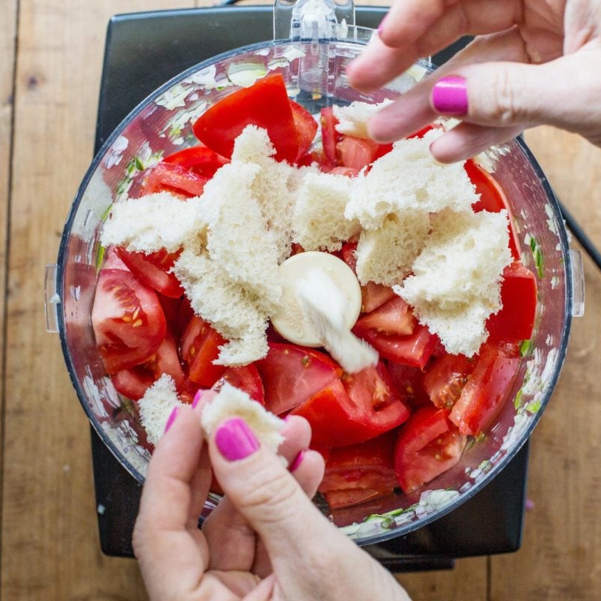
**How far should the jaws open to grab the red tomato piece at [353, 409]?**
3.6 cm

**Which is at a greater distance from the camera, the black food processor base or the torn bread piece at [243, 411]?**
The black food processor base

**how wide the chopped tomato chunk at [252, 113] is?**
4.0 cm

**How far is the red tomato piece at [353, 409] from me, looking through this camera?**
39.9 cm

